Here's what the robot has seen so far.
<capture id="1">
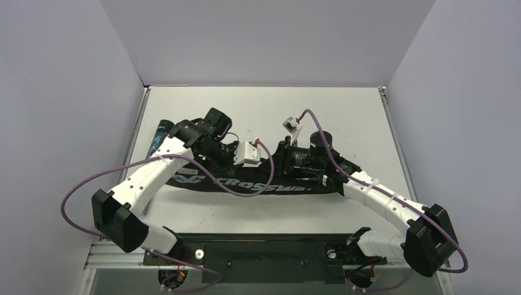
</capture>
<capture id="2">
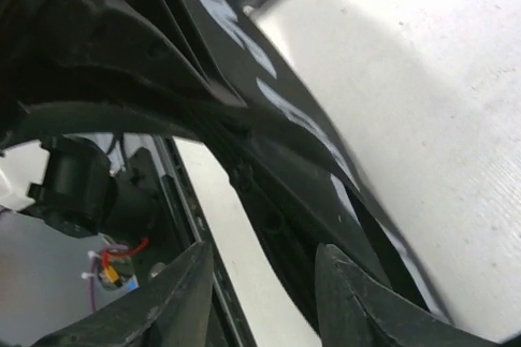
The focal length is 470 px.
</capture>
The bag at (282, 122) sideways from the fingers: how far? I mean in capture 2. Right 0.8 cm.
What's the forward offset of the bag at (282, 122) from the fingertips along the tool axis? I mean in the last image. Approx. 8.1 cm.
